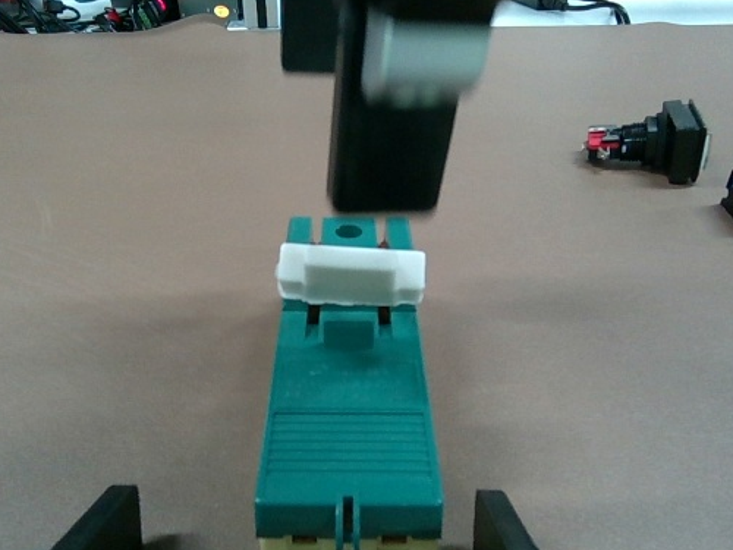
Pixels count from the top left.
Operator: What distance separates the switch at (x=345, y=433) from the camera? A rough figure will do. Use a full sentence.
Robot: The camera is separated from the switch at (x=345, y=433) by 14 cm.
Operator: Checking: how far is pixel (x=226, y=84) from my camera right now? A rough figure will do. Use a full sentence.
Robot: The estimated depth of pixel (x=226, y=84) from the camera is 48 cm.
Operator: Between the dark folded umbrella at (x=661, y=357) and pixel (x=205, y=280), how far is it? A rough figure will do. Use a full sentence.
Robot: This photo doesn't show any dark folded umbrella.
